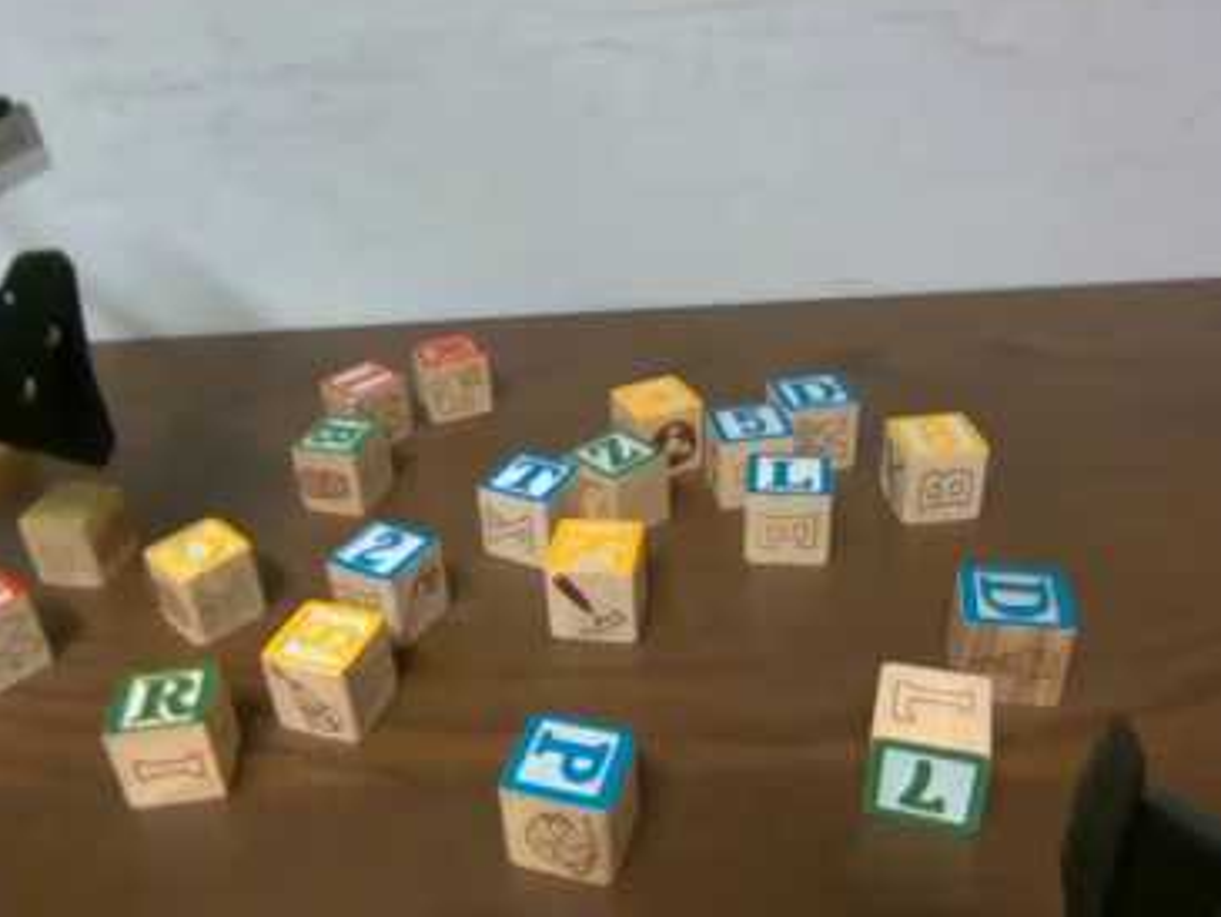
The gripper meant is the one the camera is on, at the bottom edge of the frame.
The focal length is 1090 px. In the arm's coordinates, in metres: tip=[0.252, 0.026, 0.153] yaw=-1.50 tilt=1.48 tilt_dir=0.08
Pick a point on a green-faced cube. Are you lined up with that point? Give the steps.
Green-faced cube: at (924, 751)
Spot straight below the gripper: below the picture
Offset right in the picture ≈ 0.092 m
Offset up in the picture ≈ 0.149 m
Picture right, in the arm's axes = (cos(yaw), sin(yaw)) = (cos(-1.50), sin(-1.50)) = (0.071, -0.997)
Picture up, in the arm's axes = (-sin(yaw), cos(yaw)) = (0.997, 0.071)
Move = offset right · picture right + offset up · picture up = 0.092 · (0.071, -0.997) + 0.149 · (0.997, 0.071) = (0.155, -0.081) m
Goal = tip + move = (0.252, 0.026) + (0.155, -0.081) = (0.407, -0.055) m
Distance to move = √(0.155² + (-0.081)²) = 0.175 m
Lined up (within 0.02 m)? 0.175 ≥ 0.02, so no
